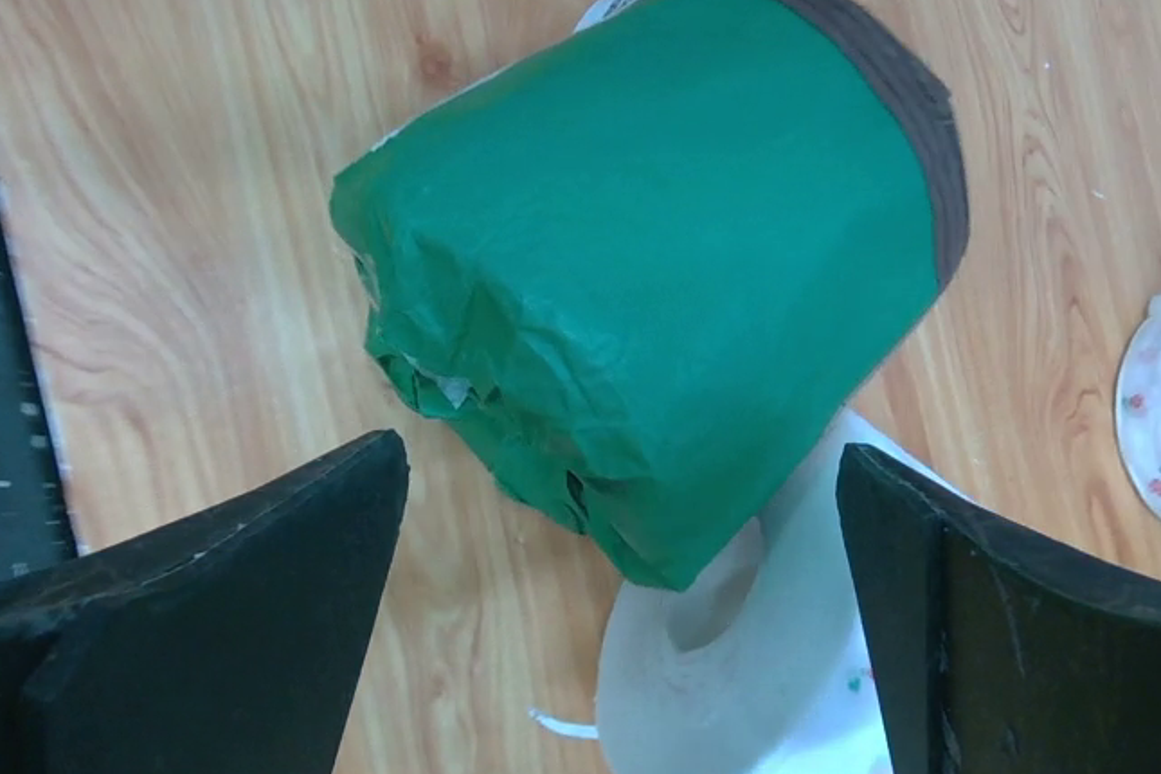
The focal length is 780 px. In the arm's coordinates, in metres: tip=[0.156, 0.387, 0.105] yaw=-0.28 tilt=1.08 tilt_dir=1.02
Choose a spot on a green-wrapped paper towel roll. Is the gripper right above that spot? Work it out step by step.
Green-wrapped paper towel roll: pixel (654, 231)
Where the gripper would land: (618, 454)
Error right in the picture: about 0.002 m
Error up in the picture: about 0.041 m
Picture right, in the arm's axes = (cos(yaw), sin(yaw)) = (cos(-0.28), sin(-0.28)) = (0.961, -0.276)
Picture up, in the arm's axes = (-sin(yaw), cos(yaw)) = (0.276, 0.961)
Move = error right * picture right + error up * picture up = 0.002 * (0.961, -0.276) + 0.041 * (0.276, 0.961) = (0.013, 0.039) m
Target = tip + move = (0.156, 0.387) + (0.013, 0.039) = (0.169, 0.426) m
Distance to move = sqrt(0.013^2 + 0.039^2) = 0.041 m
Lined up (within 0.02 m)? 0.041 >= 0.02, so no
